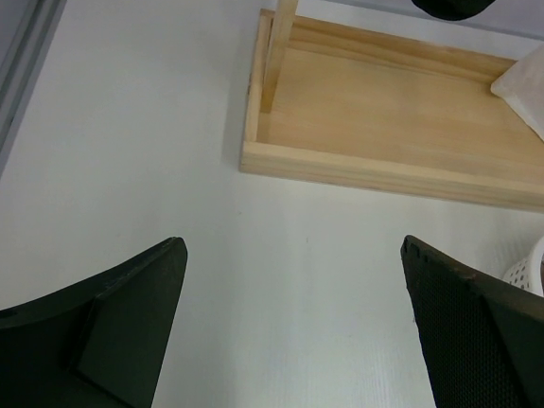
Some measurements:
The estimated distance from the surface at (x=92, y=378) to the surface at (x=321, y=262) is 36 centimeters.
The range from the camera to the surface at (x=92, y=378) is 8 centimeters.
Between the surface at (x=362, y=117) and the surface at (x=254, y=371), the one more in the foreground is the surface at (x=254, y=371).
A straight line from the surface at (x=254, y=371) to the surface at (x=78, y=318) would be 33 centimeters long.
